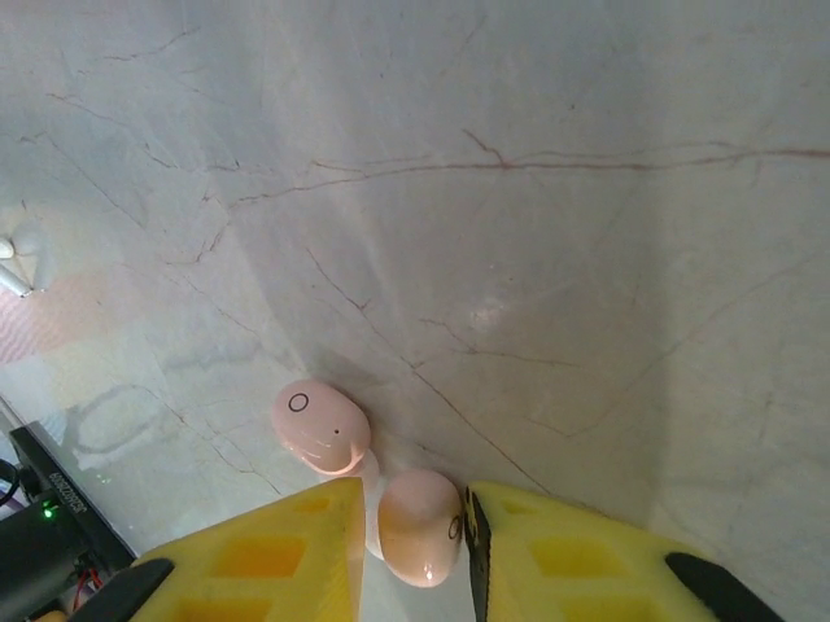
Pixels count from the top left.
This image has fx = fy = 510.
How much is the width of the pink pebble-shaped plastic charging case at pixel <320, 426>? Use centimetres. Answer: Around 1.4 centimetres.
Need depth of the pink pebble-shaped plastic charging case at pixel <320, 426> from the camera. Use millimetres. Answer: Around 97 millimetres.
